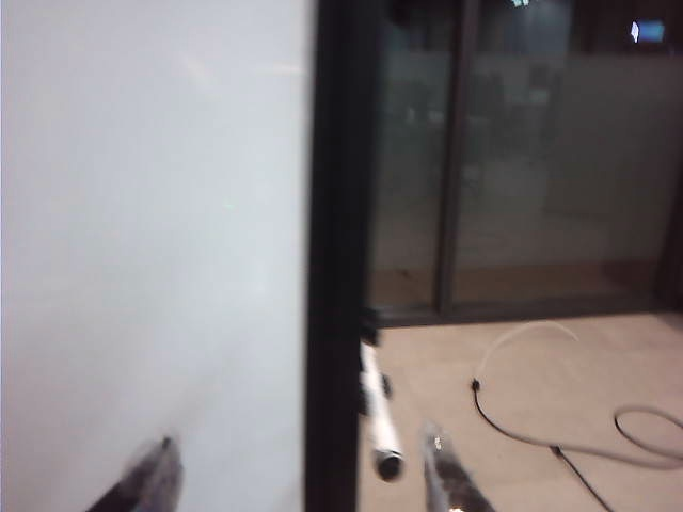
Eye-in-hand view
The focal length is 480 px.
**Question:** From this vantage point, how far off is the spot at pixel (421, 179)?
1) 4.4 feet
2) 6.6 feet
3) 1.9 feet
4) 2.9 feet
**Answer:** 2

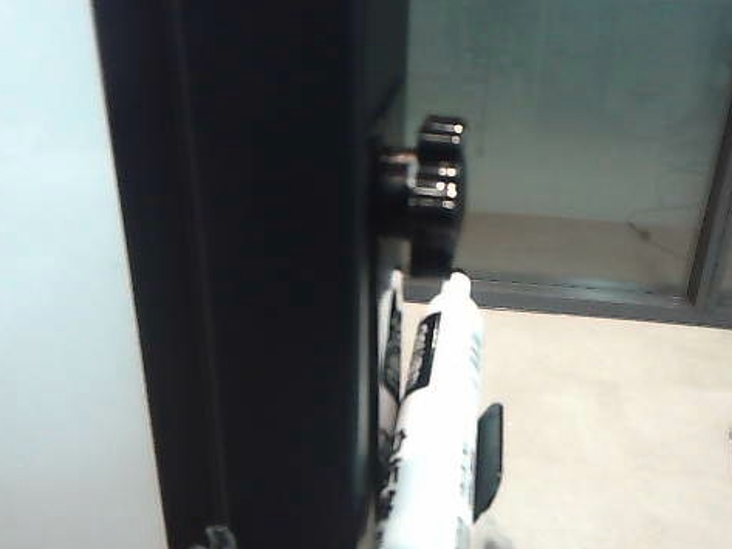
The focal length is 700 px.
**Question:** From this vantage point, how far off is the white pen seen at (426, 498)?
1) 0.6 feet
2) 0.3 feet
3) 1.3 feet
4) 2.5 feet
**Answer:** 2

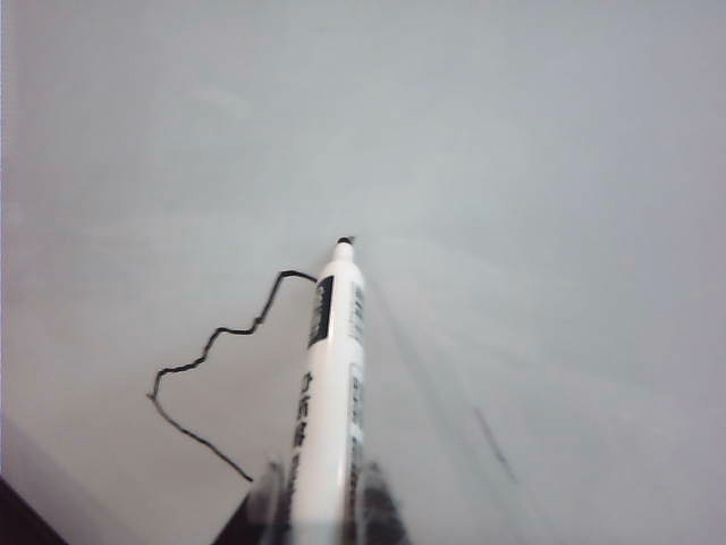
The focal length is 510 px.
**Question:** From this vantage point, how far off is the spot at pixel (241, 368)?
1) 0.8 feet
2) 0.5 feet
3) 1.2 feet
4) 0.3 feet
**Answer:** 1

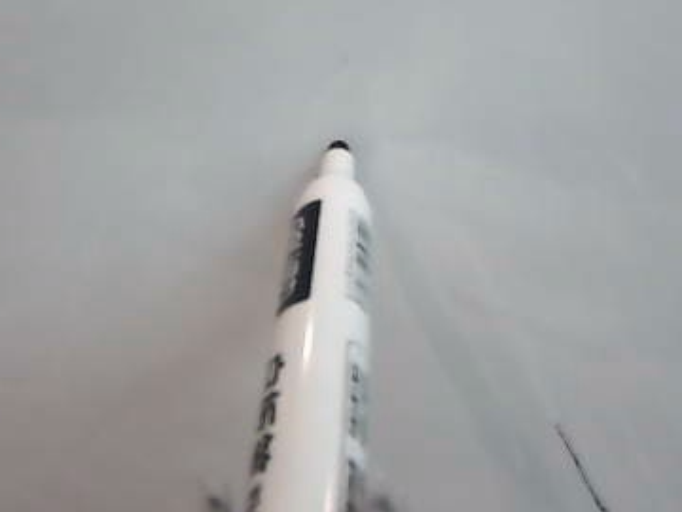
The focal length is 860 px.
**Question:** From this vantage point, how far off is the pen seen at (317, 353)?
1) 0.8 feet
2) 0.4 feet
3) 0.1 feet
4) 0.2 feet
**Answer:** 2

